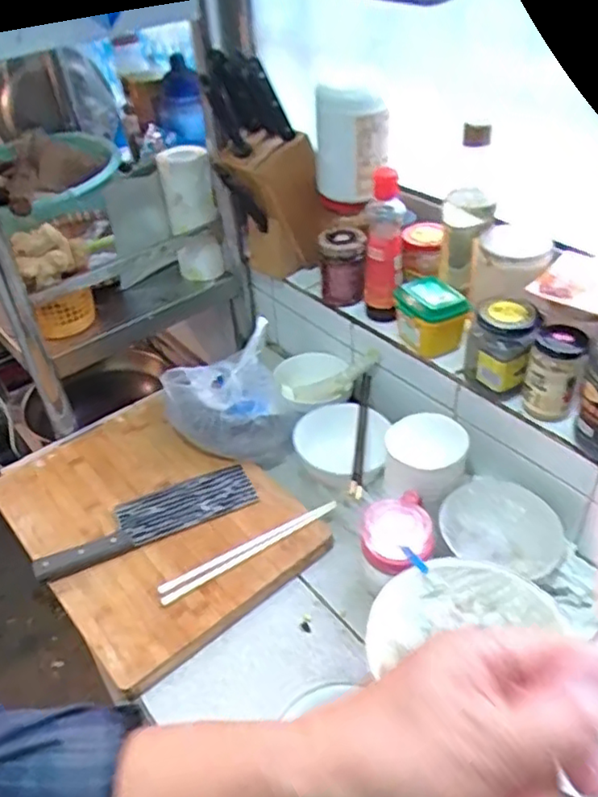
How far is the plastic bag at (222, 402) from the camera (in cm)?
88.7
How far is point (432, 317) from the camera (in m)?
0.80
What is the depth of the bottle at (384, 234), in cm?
85.1
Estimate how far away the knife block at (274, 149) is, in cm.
92.2
